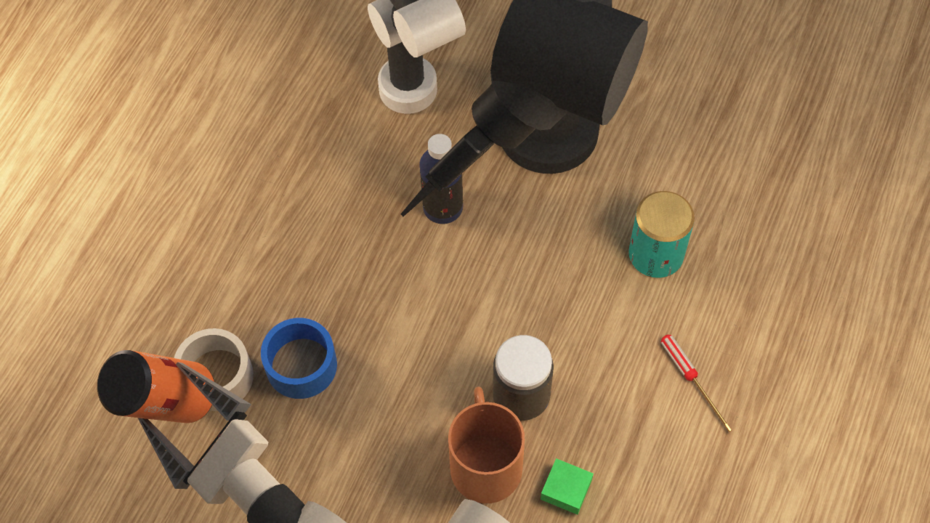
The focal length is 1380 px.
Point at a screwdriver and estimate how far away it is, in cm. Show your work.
Pixel: (686, 368)
Edge pixels: (664, 336), (730, 430)
Apparent size = √((730 - 664)² + (430 - 336)²) = 115 px
Actual size ≈ 14.6 cm
Depth = focal length × actual size / apparent size = 1380 × 14.6 / 115 = 175.2 cm
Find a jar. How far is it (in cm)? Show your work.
Pixel: (523, 376)
Edge pixels: (493, 376), (551, 378)
Apparent size = √((551 - 493)² + (378 - 376)²) = 58 px
Actual size ≈ 7.0 cm
Depth = focal length × actual size / apparent size = 1380 × 7.0 / 58 = 166.6 cm
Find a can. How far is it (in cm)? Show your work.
Pixel: (151, 388)
Edge pixels: (97, 380), (199, 391)
Apparent size = √((199 - 97)² + (391 - 380)²) = 103 px
Actual size ≈ 10.6 cm
Depth = focal length × actual size / apparent size = 1380 × 10.6 / 103 = 142.0 cm
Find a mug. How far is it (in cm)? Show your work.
Pixel: (486, 450)
Edge pixels: (448, 444), (524, 444)
Apparent size = 524 - 448 = 76 px
Actual size ≈ 9.2 cm
Depth = focal length × actual size / apparent size = 1380 × 9.2 / 76 = 167.1 cm
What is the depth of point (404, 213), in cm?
142.5
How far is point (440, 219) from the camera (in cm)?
186.2
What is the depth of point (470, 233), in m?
1.865
